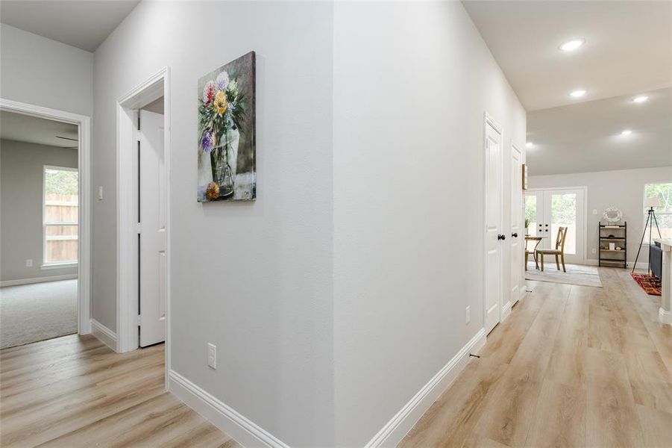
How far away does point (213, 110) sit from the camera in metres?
1.74

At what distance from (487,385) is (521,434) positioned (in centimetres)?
50

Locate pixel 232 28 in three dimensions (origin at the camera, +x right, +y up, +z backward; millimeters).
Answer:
(-495, 931, -1660)

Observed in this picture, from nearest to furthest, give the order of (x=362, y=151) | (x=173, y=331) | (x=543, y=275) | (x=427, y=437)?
1. (x=362, y=151)
2. (x=427, y=437)
3. (x=173, y=331)
4. (x=543, y=275)

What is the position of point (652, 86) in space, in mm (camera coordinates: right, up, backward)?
(3468, 1505, -3807)

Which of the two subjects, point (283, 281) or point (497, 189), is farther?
point (497, 189)

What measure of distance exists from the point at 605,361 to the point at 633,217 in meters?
7.12

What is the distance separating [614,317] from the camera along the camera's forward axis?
3668 mm

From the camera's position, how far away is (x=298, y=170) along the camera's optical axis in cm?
136

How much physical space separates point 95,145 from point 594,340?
4.64m

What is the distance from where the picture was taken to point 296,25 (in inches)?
54.0

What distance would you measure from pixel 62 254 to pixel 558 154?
10013 mm

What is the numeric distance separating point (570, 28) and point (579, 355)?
8.21 feet

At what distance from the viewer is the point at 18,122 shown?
4715mm

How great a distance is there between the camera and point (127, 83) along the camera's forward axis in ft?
8.45

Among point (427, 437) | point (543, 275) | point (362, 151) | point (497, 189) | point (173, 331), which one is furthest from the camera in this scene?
point (543, 275)

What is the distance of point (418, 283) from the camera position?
6.10 ft

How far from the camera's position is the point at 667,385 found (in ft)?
7.12

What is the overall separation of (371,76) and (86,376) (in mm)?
2580

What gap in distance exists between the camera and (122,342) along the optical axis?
8.82 ft

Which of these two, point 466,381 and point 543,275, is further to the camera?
point 543,275

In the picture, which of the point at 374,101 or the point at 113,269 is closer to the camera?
the point at 374,101

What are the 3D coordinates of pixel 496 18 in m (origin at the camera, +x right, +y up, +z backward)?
(1.17, 1.50, -2.55)
